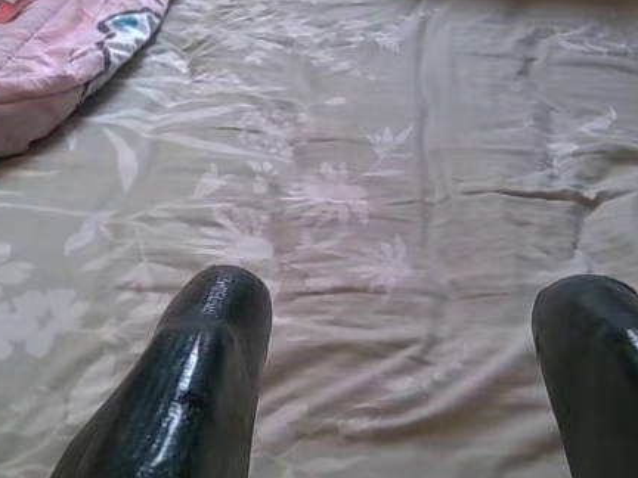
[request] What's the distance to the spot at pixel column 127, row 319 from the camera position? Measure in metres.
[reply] The spot at pixel column 127, row 319 sits about 0.456 m away.
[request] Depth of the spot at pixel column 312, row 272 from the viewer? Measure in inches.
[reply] I'd say 19.5 in.
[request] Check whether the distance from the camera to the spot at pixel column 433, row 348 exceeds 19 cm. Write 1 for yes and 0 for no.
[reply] 1
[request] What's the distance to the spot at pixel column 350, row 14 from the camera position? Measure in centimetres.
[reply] It's roughly 85.4 cm from the lens.
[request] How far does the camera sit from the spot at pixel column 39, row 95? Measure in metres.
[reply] The depth is 0.596 m.
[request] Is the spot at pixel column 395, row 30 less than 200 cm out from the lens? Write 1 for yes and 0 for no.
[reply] 1
